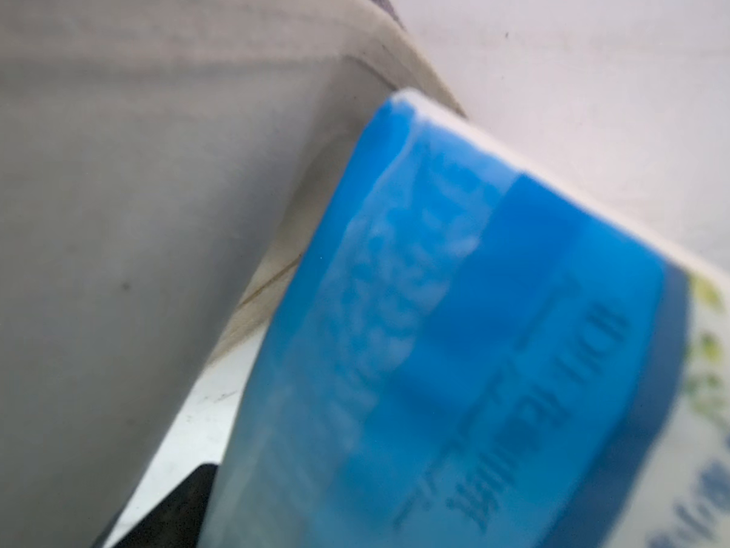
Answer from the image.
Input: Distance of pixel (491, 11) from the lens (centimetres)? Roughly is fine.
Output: Estimated at 12 centimetres.
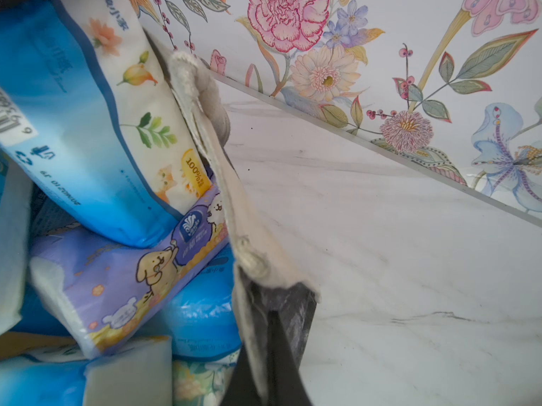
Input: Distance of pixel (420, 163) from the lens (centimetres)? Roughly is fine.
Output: Estimated at 50 centimetres.
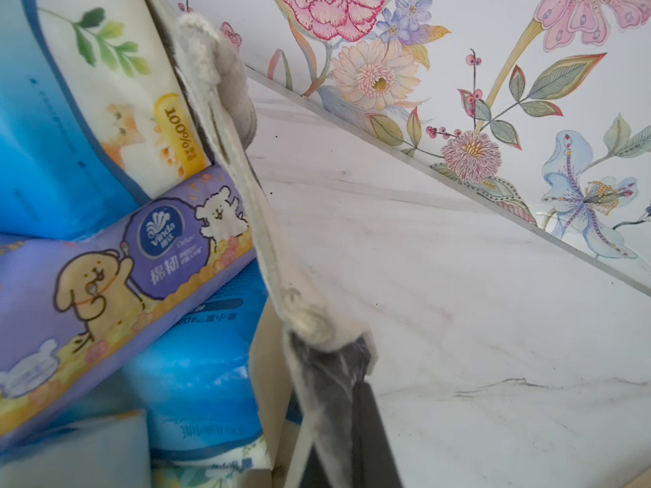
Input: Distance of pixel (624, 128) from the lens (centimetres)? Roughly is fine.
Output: Estimated at 38 centimetres.
